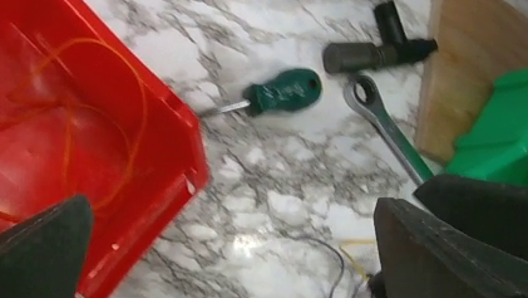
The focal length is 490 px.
Input: How far does the hand have to reach forward to get level with the green bin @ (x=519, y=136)? Answer in cm.
Output: 19.2 centimeters
Input: The gripper tips — how far from the small wrench? Answer in cm.
Output: 32.1 centimeters
Input: Sideways, where's the green bin compared to the fingertips? Answer in cm.
Output: right by 22.9 centimeters
